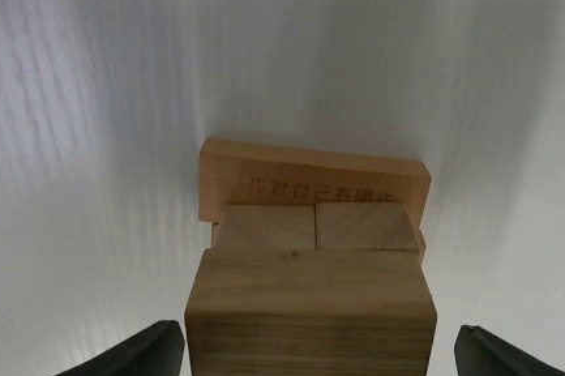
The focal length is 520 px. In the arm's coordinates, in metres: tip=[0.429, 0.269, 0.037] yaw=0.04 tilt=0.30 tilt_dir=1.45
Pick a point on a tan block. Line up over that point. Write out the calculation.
Tan block: at (290, 327)
Spot straight below the gripper: (314, 336)
Offset right in the picture ~ -0.006 m
Offset up in the picture ~ 0.020 m
Picture right, in the arm's axes = (cos(yaw), sin(yaw)) = (cos(0.04), sin(0.04)) = (0.999, 0.040)
Picture up, in the arm's axes = (-sin(yaw), cos(yaw)) = (-0.040, 0.999)
Move = offset right * picture right + offset up * picture up = -0.006 * (0.999, 0.040) + 0.020 * (-0.040, 0.999) = (-0.007, 0.020) m
New position = tip + move = (0.429, 0.269) + (-0.007, 0.020) = (0.422, 0.289) m
Distance to move = sqrt((-0.007)**2 + 0.020**2) = 0.021 m
Lined up before the move (within 0.02 m)? 0.021 >= 0.02, so no
